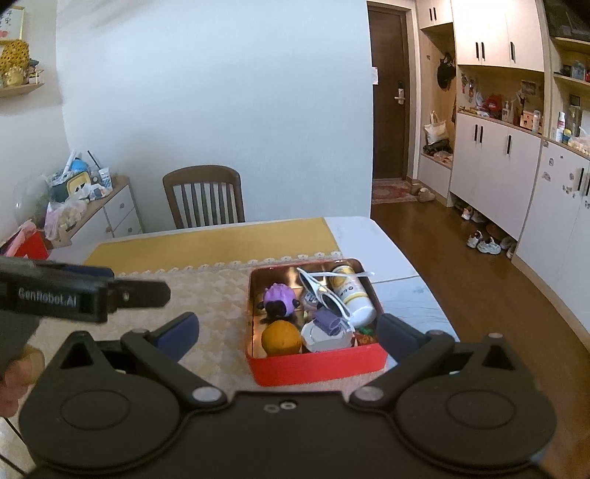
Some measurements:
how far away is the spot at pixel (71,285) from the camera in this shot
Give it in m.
Approximately 0.093 meters

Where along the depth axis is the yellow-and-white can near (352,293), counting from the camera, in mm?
Approximately 389 millimeters

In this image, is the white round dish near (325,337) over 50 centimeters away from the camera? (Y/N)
N

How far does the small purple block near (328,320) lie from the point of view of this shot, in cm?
Approximately 35.9 centimeters

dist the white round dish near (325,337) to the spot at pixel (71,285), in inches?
Approximately 12.2 inches

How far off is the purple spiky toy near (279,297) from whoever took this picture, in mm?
Approximately 399 millimeters

